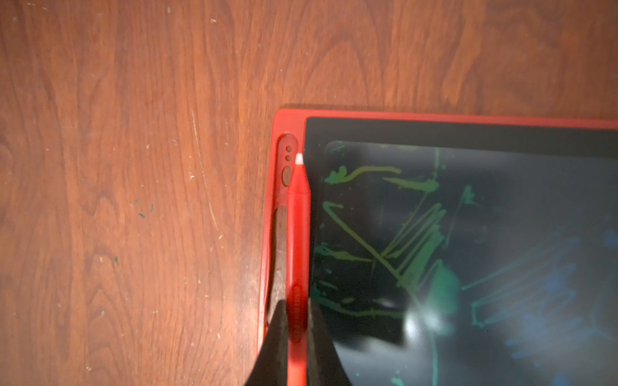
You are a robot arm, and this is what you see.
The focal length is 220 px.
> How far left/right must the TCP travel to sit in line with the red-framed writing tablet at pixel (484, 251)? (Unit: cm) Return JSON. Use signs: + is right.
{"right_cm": 7.3}
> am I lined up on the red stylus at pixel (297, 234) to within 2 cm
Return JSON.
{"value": false}
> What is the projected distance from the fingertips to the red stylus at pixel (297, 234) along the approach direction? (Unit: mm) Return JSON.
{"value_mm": 6}
